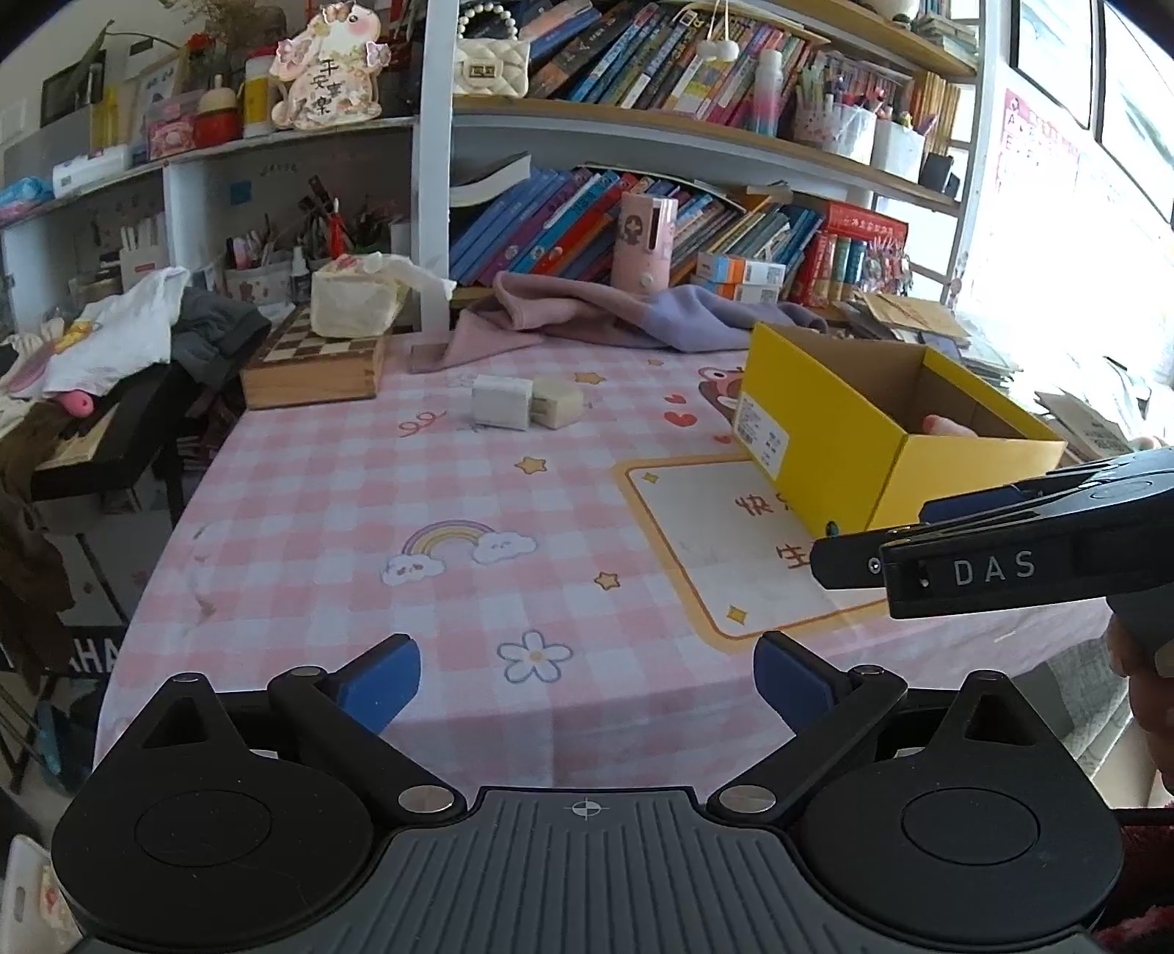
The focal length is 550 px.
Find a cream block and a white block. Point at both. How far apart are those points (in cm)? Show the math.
Cream block: at (558, 402), depth ≈ 49.7 cm
White block: at (501, 402), depth ≈ 48.8 cm
Gap in the image plane ≈ 5.2 cm
Depth gap = 49.7 - 48.8 = 0.9 cm
Straight-line distance = √(gap in the image plane² + depth gap²) = √(5.2² + 0.9²) = 5.3 cm
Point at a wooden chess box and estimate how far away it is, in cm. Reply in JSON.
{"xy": [316, 364], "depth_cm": 50.2}
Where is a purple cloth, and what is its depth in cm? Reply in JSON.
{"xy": [624, 316], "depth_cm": 69.0}
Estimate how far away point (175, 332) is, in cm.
52.4
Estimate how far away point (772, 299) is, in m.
0.848
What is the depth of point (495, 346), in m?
0.649
